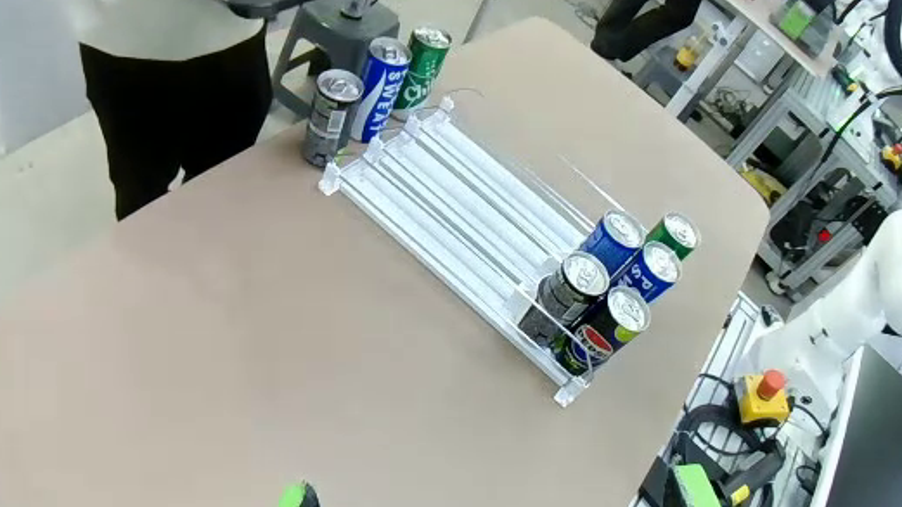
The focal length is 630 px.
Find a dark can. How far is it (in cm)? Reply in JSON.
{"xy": [577, 284], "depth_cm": 60.3}
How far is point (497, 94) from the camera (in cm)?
93.2
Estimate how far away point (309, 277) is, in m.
0.64
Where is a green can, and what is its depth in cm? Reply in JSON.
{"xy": [431, 42], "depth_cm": 72.9}
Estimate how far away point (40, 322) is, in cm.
51.4
